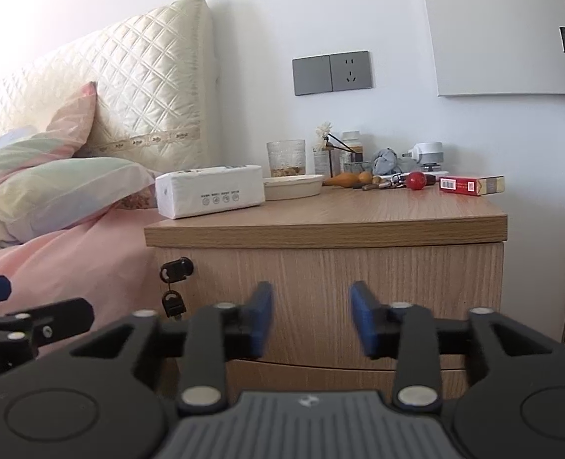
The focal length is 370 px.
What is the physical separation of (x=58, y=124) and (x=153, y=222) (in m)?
0.378

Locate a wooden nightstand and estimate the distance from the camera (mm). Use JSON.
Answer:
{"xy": [329, 225], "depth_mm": 348}

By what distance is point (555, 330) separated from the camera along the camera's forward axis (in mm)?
707

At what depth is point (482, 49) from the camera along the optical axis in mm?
620

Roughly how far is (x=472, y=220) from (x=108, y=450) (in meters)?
0.328

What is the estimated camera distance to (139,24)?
0.739 meters

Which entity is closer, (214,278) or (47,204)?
(214,278)

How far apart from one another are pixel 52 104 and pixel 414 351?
1041 millimetres

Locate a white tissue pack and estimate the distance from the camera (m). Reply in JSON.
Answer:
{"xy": [210, 192], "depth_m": 0.475}

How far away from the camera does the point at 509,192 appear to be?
27.09 inches

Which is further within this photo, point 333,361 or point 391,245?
point 333,361

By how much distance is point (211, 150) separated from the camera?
0.797 metres

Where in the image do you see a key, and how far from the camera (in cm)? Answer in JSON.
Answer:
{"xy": [173, 302], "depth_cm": 41.2}

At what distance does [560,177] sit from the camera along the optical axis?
2.095 feet

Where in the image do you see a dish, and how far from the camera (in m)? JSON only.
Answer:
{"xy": [292, 186], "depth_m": 0.568}

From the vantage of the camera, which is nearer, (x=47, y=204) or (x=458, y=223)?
(x=458, y=223)

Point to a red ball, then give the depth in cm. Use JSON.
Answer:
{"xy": [415, 181], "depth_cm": 53.2}

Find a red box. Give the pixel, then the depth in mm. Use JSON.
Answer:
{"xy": [471, 185], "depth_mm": 420}

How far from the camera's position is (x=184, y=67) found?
73.0 centimetres

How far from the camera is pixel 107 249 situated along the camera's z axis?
49.0 cm

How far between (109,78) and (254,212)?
1.954 ft

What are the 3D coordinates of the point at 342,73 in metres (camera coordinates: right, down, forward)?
(0.127, -0.336, 0.743)

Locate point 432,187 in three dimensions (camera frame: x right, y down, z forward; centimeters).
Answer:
(23.5, -6.4, 54.5)
